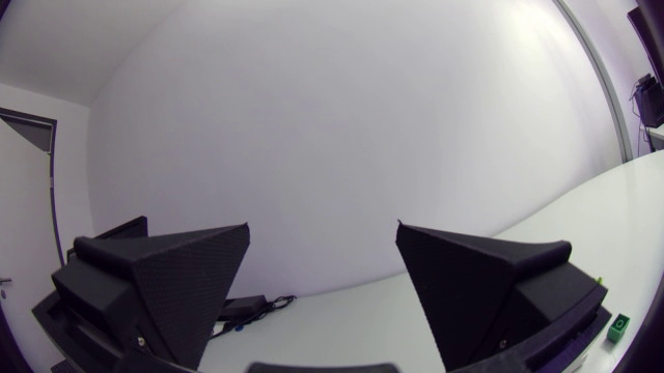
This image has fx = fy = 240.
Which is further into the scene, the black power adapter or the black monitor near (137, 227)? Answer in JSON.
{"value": "black power adapter"}
